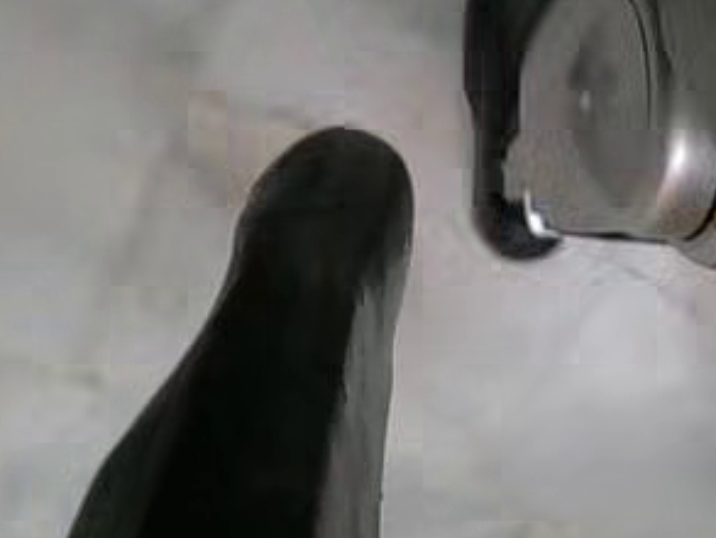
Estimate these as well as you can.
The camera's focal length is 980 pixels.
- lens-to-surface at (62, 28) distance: 567 millimeters
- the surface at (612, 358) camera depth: 620 millimeters
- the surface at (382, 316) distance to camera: 87 millimeters
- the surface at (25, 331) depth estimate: 629 millimeters
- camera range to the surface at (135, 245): 610 millimeters
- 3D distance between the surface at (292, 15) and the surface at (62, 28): 127 millimeters
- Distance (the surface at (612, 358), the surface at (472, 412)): 95 millimeters
